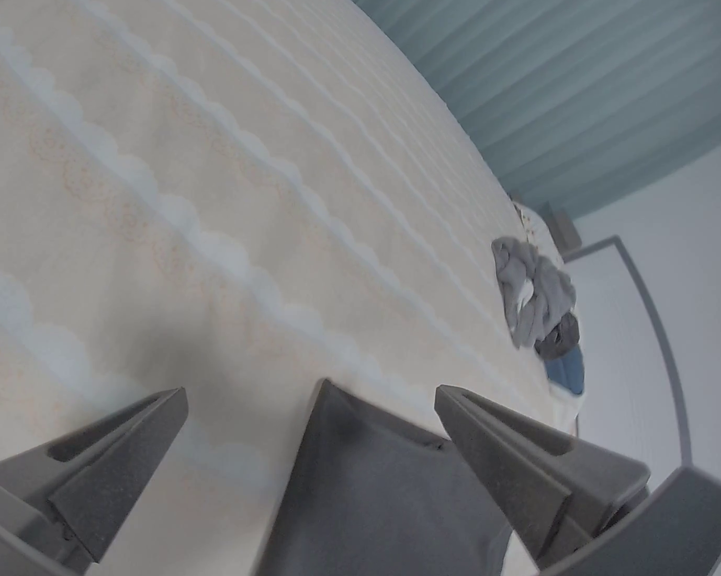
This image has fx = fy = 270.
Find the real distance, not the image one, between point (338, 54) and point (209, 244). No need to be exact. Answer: 0.38 m
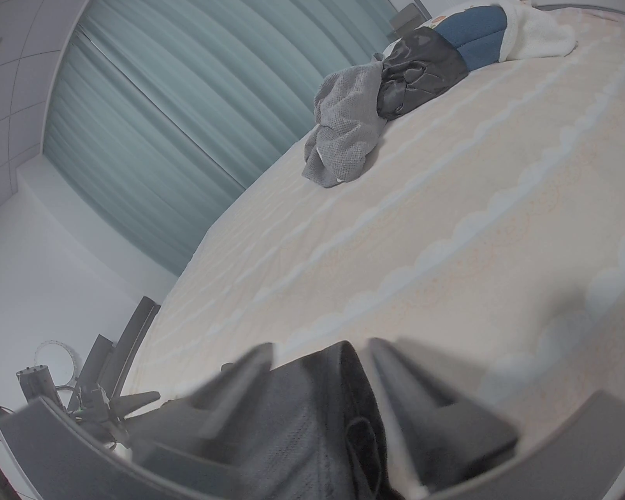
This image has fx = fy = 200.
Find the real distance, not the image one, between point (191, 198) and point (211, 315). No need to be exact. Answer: 1.70 m
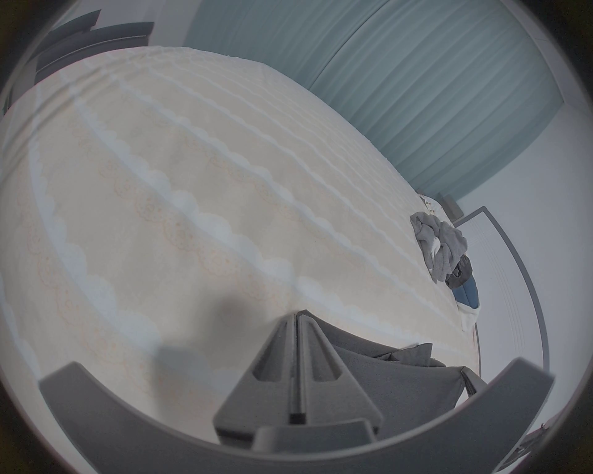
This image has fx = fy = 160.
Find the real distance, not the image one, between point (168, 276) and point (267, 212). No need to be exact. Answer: 0.09 m
